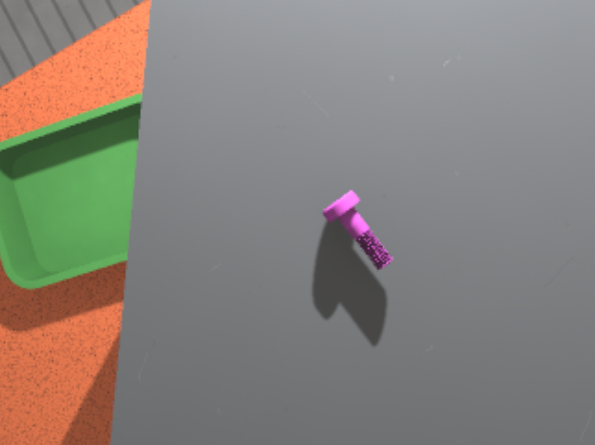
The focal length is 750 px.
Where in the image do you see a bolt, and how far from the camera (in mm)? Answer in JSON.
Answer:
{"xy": [357, 228], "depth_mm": 226}

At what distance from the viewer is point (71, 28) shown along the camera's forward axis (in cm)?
131.5

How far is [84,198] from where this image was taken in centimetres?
66.6

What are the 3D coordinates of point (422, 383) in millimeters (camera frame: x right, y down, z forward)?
(37, 49, 236)

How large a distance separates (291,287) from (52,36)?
1.222 metres

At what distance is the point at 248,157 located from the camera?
0.235 metres

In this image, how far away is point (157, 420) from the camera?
0.791 feet

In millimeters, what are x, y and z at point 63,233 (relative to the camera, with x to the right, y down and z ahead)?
(-213, 10, 669)

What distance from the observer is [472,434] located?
0.236 meters

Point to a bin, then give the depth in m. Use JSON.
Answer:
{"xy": [63, 194], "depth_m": 0.667}

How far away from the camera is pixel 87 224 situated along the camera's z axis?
0.668 meters

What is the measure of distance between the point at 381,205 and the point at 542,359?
0.213 feet

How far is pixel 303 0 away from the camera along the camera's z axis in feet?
0.760

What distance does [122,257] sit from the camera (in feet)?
2.005
